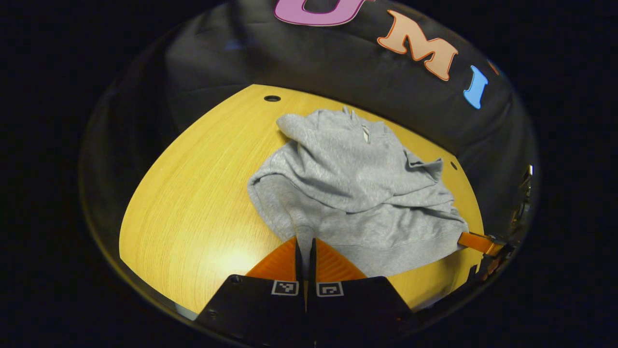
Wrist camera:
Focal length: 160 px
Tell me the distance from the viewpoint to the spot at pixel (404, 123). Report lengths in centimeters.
52.2 cm
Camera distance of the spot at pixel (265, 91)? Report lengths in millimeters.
464 mm
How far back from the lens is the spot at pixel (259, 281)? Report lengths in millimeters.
64 mm
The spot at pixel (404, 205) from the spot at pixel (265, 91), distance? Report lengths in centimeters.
56.8 cm
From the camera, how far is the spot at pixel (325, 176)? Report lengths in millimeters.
210 mm
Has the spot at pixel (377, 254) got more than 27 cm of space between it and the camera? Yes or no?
no
